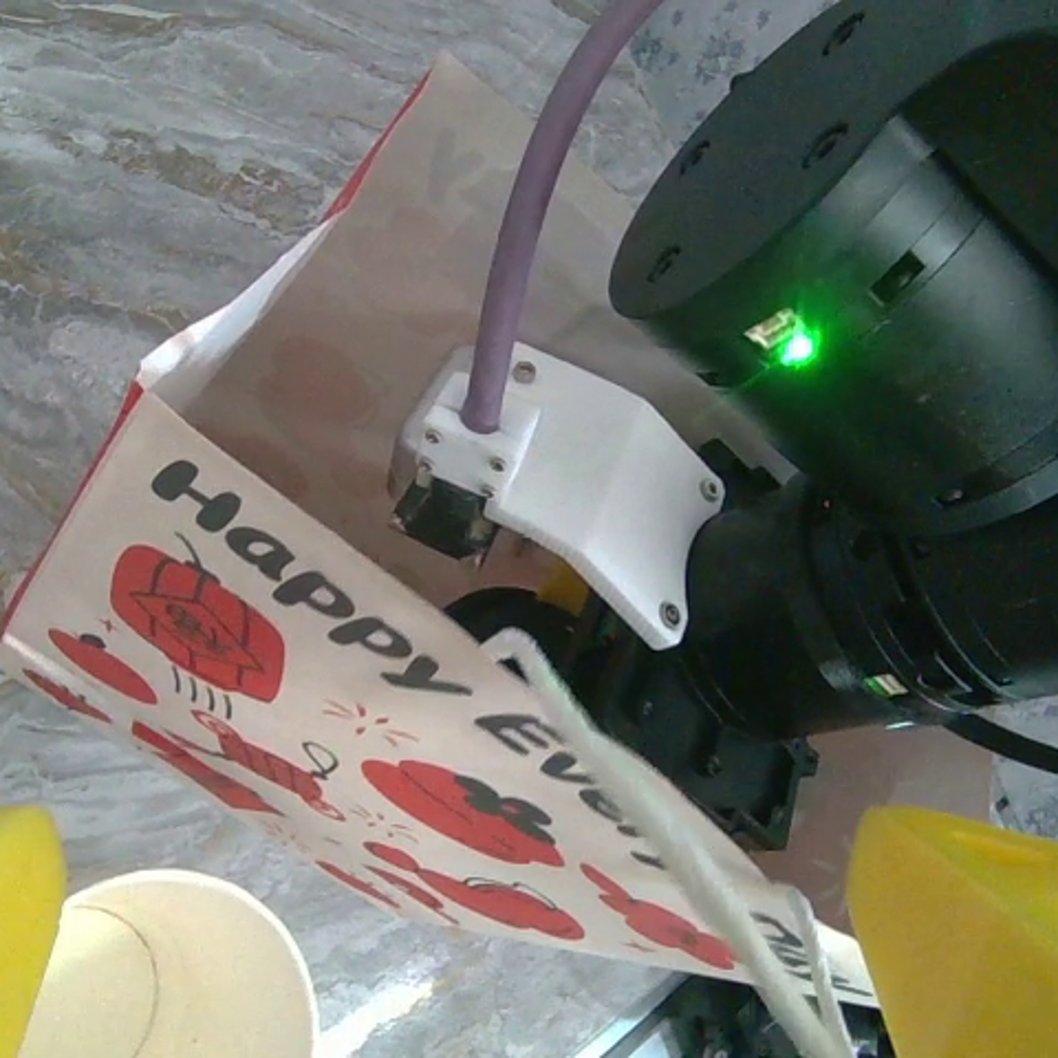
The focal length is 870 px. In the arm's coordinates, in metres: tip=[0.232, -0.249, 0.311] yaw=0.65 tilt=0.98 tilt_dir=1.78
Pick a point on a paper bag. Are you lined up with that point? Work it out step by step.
Paper bag: at (415, 750)
Going straight down, the gripper lands at: (119, 879)
Offset right in the picture ≈ 0.048 m
Offset up in the picture ≈ 0.027 m
Picture right, in the arm's axes = (cos(yaw), sin(yaw)) = (cos(0.65), sin(0.65)) = (0.796, 0.605)
Picture up, in the arm's axes = (-sin(yaw), cos(yaw)) = (-0.605, 0.796)
Move = offset right * picture right + offset up * picture up = 0.048 * (0.796, 0.605) + 0.027 * (-0.605, 0.796) = (0.022, 0.051) m
New position = tip + move = (0.232, -0.249) + (0.022, 0.051) = (0.254, -0.198) m
Length of the move = sqrt(0.022^2 + 0.051^2) = 0.056 m
Lined up (within 0.02 m)? 0.056 >= 0.02, so no
